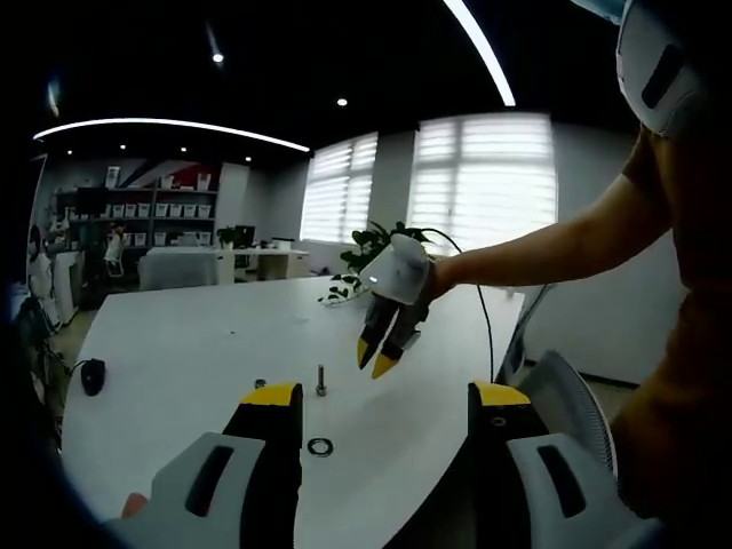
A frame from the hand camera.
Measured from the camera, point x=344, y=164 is 12.4 feet away.
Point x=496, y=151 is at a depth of 7.2 feet.
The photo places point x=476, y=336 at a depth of 2.5 feet.
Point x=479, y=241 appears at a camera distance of 7.9 feet.
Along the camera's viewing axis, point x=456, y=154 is 8.2 feet out.
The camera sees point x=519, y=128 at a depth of 6.4 feet.
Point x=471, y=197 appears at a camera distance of 8.0 feet.
